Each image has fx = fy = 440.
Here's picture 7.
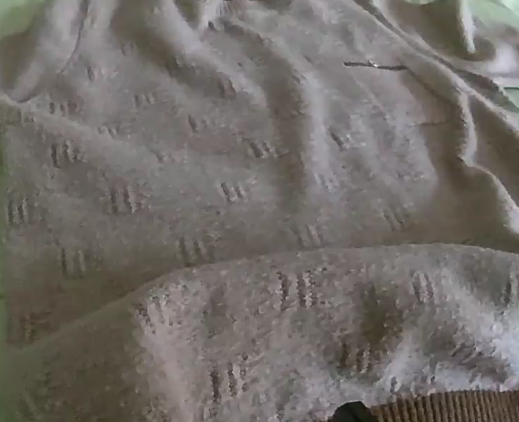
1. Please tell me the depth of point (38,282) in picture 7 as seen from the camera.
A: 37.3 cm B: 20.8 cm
B
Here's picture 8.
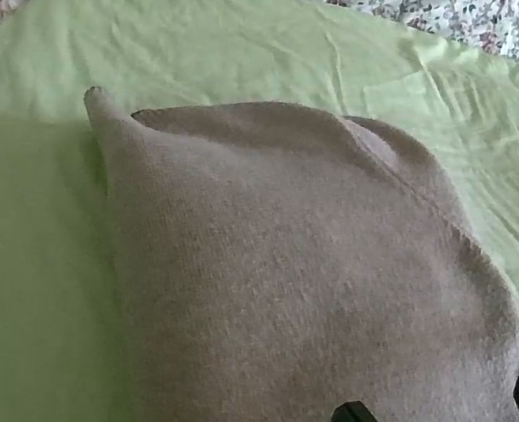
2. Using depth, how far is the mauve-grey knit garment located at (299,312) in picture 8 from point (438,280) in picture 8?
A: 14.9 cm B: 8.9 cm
B
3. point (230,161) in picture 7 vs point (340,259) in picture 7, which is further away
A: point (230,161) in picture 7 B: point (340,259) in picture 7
A
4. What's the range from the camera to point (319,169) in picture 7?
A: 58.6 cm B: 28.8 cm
B
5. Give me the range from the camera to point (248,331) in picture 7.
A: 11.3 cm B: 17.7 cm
B
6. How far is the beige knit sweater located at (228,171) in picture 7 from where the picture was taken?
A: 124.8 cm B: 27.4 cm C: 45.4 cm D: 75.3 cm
B
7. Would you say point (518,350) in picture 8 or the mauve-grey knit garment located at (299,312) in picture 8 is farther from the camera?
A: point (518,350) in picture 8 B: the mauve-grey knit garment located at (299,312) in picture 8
A
